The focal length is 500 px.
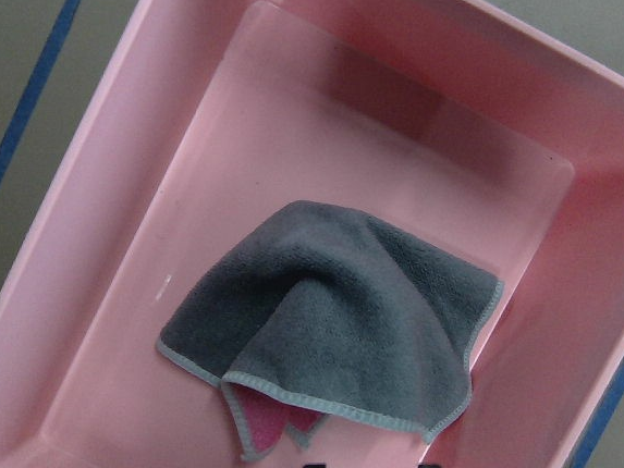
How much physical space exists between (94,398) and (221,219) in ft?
0.45

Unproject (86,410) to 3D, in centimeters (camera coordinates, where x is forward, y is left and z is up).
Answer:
(31.7, 13.9, -10.9)

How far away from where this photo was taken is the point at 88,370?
1.033ft

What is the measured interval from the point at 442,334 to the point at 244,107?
177 mm

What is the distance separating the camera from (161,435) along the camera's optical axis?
1.043ft

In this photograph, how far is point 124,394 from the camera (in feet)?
1.04

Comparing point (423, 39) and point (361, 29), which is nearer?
point (423, 39)

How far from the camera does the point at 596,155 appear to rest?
0.27 m

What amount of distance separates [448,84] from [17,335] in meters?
0.26

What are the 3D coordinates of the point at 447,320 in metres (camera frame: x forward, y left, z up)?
(0.306, -0.082, -0.053)

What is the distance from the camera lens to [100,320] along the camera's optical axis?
1.023 ft

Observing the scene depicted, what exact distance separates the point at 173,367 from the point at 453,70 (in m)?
0.24

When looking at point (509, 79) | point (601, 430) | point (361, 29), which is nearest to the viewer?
point (509, 79)

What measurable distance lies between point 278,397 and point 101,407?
0.13 meters

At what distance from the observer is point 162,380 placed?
0.32 m

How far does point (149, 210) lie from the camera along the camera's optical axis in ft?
1.00

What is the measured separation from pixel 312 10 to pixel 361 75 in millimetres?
46

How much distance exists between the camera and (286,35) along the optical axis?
296mm

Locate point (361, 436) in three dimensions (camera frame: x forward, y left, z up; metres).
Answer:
(0.318, -0.031, -0.127)

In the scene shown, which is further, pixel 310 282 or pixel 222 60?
pixel 222 60

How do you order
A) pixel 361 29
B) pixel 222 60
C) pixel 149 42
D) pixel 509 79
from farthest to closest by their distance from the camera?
pixel 222 60
pixel 361 29
pixel 509 79
pixel 149 42

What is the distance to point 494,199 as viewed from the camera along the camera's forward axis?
30.3 cm

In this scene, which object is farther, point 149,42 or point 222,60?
point 222,60
